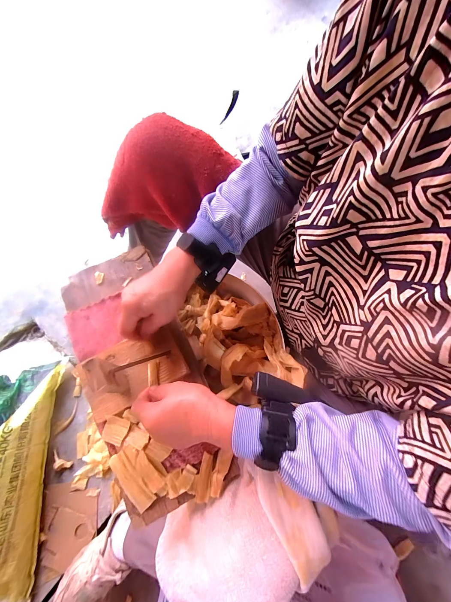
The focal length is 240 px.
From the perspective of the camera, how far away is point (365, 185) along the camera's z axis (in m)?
0.188

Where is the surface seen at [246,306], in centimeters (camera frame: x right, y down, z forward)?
(4.2, 1.1, 47.3)

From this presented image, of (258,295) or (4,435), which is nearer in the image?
(258,295)

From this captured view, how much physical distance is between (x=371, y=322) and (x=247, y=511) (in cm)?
27.1

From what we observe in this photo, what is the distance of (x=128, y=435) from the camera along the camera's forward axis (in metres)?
0.328

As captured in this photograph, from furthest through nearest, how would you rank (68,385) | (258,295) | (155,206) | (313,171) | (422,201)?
1. (68,385)
2. (258,295)
3. (155,206)
4. (313,171)
5. (422,201)

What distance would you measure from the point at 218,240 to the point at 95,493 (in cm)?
68.9

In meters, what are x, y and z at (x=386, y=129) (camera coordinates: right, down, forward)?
(0.114, -0.122, 0.170)

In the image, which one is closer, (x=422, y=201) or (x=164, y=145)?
(x=422, y=201)

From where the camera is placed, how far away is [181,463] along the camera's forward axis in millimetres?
329

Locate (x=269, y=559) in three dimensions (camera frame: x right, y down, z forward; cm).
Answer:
(4.8, 28.4, 26.2)

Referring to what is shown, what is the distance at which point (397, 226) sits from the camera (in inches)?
7.46

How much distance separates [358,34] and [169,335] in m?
0.357

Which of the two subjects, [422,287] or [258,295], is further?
[258,295]

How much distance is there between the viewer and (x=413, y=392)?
22.2cm

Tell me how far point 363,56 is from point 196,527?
0.521 metres

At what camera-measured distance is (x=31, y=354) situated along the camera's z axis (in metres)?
0.686

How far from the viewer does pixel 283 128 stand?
9.82 inches

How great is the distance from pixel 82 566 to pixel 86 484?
14.8 centimetres

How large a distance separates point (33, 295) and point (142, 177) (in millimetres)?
617

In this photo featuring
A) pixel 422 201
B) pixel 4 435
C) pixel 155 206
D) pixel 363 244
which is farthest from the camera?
pixel 4 435

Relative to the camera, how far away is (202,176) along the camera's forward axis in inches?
14.05

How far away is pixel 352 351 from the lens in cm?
25.9
